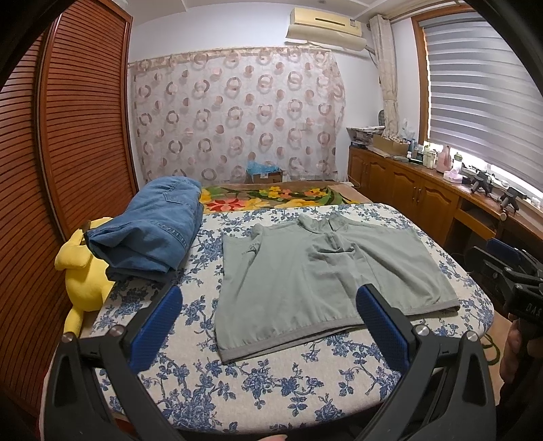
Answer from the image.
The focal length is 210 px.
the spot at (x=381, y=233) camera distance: 42.6 cm
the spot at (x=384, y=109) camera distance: 174.5 cm
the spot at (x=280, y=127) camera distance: 201.9 cm
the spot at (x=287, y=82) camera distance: 178.9 cm
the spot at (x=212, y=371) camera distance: 18.3 cm
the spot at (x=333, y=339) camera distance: 22.0 cm
